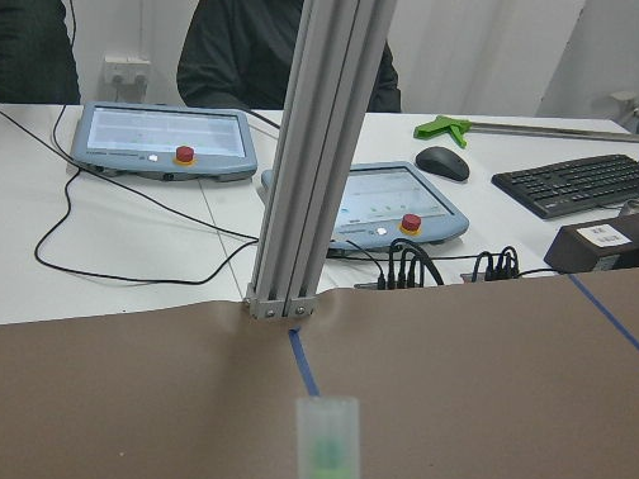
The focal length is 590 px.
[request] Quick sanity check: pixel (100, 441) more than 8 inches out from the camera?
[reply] yep
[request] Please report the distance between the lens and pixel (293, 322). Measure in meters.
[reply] About 0.591 meters from the camera.
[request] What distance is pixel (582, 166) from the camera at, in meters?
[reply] Around 1.294 meters.
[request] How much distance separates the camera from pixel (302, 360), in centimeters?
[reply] Pixel (302, 360) sits about 55.6 centimeters away.
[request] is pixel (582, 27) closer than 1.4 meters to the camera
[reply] nope
